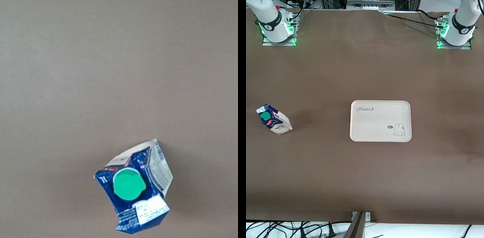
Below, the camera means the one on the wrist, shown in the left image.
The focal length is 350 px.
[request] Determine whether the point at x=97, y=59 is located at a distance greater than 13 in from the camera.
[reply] Yes
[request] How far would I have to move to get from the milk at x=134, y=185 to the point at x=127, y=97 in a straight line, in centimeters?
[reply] 20.1 cm
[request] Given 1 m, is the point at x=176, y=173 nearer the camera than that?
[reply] Yes
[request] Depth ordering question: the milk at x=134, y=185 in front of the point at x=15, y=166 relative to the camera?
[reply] Yes
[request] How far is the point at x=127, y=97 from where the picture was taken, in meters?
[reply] 0.561 m
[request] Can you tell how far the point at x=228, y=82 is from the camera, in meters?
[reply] 0.535 m
